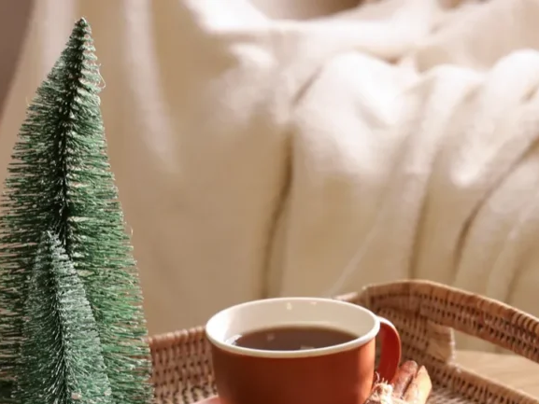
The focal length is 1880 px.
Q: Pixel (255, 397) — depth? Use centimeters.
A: Roughly 94.6 cm
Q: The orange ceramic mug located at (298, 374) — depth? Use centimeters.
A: Roughly 93.9 cm
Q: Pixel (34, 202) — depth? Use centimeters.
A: Roughly 90.6 cm
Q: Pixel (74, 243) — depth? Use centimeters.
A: Roughly 90.8 cm
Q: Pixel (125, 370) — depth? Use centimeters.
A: Roughly 94.2 cm
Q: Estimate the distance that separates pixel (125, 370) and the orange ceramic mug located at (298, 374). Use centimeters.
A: Roughly 8.7 cm
